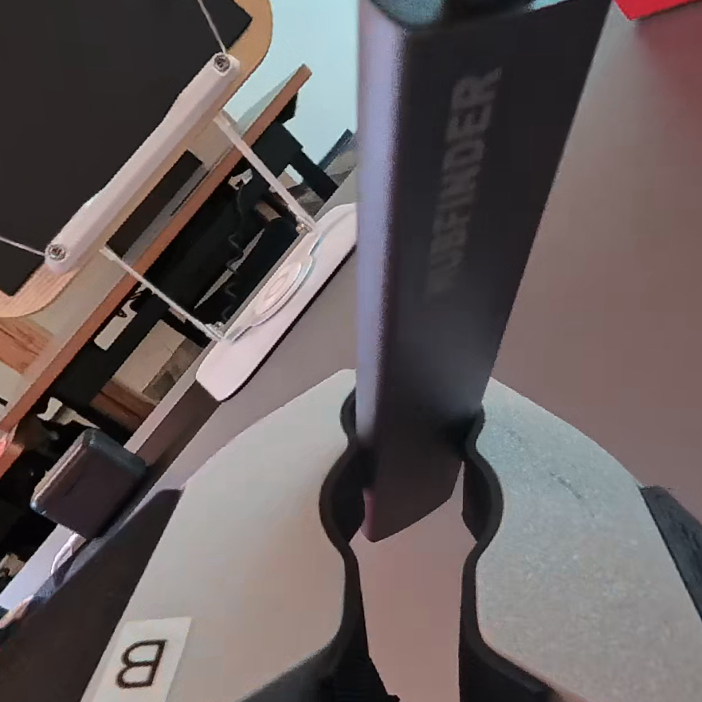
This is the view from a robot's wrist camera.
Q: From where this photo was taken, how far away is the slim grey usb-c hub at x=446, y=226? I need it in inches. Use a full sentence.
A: The camera is separated from the slim grey usb-c hub at x=446, y=226 by 2.8 inches.
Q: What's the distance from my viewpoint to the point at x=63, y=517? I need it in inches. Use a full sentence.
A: Relative to the camera, the point at x=63, y=517 sits at a depth of 21.5 inches.
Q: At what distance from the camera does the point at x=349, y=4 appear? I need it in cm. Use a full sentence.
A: From the lens, the point at x=349, y=4 is about 490.6 centimeters away.
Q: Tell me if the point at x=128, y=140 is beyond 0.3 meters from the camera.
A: yes
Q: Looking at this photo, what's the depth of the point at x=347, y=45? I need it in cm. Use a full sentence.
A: The camera sees the point at x=347, y=45 at a depth of 493.9 centimeters.
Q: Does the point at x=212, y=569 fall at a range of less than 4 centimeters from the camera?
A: no
